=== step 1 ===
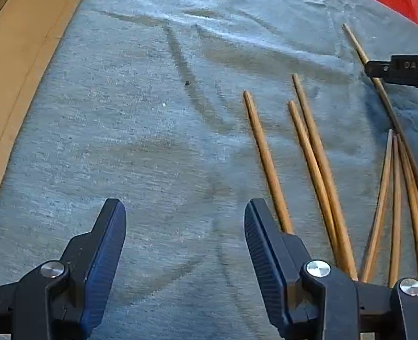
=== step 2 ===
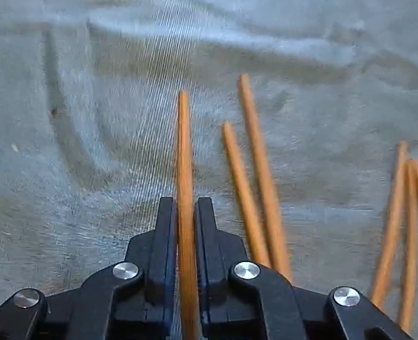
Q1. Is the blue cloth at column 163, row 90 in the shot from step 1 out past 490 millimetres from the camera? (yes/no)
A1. No

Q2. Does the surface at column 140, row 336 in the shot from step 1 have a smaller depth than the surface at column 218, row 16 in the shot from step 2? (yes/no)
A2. Yes

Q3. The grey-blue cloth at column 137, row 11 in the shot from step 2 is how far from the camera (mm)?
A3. 197 millimetres

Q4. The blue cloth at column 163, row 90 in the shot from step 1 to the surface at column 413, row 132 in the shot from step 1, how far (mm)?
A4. 301 millimetres

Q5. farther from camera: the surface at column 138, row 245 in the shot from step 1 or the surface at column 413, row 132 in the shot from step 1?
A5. The surface at column 413, row 132 in the shot from step 1

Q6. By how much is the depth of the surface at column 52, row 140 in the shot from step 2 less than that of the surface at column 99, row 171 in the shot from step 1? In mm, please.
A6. 53 millimetres

